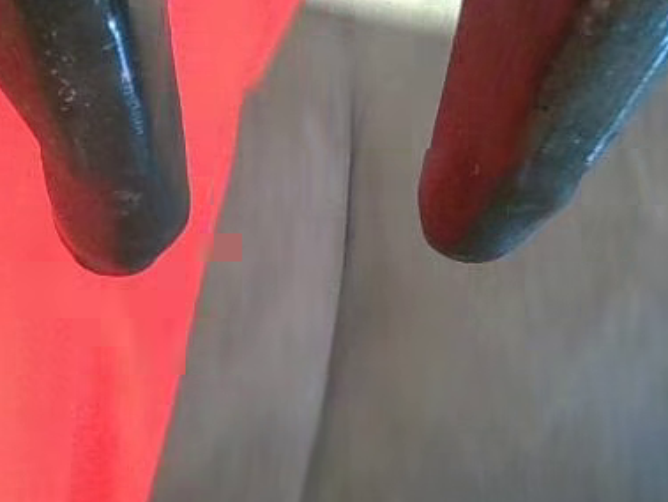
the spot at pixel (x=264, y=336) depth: 37 centimeters.
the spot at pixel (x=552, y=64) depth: 7 centimeters.
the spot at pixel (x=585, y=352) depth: 46 centimeters.
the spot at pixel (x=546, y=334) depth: 45 centimeters.
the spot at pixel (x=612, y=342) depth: 47 centimeters.
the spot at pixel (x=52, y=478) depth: 22 centimeters.
